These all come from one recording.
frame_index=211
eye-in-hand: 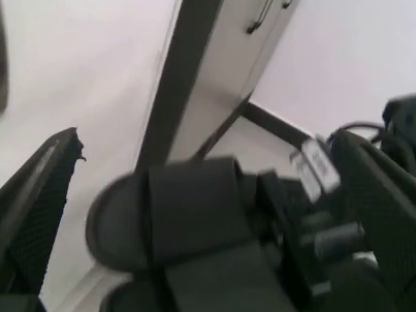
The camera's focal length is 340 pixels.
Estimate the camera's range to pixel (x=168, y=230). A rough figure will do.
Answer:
28 centimeters
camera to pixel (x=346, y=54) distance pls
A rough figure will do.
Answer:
126 centimeters
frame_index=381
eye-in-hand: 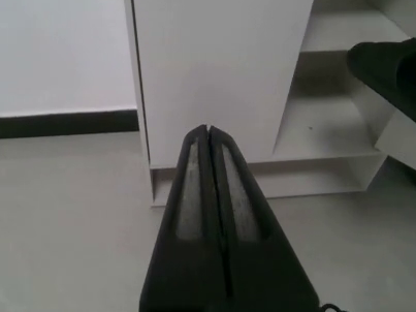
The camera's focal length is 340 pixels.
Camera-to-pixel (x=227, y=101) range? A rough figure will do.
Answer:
49 centimeters
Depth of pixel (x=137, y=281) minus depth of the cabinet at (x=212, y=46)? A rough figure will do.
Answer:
14 centimeters
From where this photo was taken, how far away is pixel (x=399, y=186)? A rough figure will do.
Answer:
75 centimeters
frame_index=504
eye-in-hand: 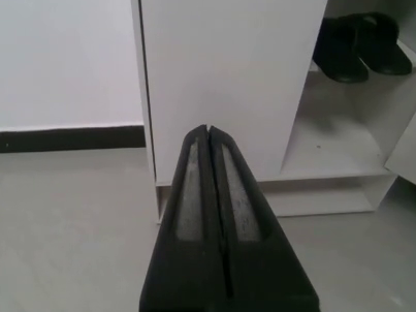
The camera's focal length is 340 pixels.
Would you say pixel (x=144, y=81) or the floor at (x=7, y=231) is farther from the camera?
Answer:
the floor at (x=7, y=231)
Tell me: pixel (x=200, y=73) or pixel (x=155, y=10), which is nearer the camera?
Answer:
pixel (x=155, y=10)
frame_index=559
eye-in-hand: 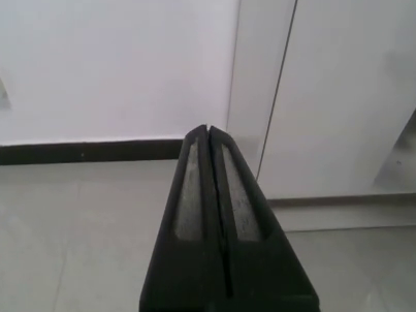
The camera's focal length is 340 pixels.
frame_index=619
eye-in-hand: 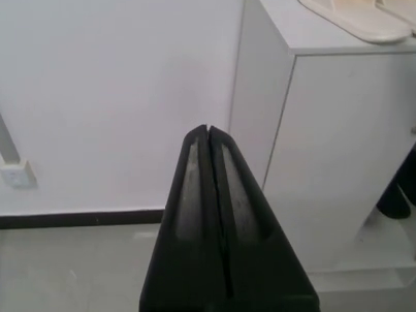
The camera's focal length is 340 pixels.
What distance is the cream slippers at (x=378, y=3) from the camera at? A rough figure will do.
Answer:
44 centimeters
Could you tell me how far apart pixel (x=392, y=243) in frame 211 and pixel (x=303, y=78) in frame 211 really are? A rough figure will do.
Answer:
135 centimeters
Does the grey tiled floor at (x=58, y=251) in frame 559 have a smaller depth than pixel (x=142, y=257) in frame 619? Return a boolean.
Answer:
true
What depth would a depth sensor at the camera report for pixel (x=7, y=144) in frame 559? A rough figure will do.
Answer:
71 centimeters
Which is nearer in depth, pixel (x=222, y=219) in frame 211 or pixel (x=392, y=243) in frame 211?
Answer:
pixel (x=392, y=243) in frame 211
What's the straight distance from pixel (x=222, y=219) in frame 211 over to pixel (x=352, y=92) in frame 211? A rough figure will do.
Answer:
121 centimeters
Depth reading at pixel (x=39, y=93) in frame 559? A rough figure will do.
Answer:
65 centimeters
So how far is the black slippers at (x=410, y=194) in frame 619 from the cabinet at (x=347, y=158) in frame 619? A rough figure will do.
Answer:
29 centimeters
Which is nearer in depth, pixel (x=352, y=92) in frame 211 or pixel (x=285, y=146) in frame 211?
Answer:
pixel (x=352, y=92) in frame 211
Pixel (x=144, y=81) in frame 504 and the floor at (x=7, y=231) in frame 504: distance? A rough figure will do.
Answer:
43 centimeters
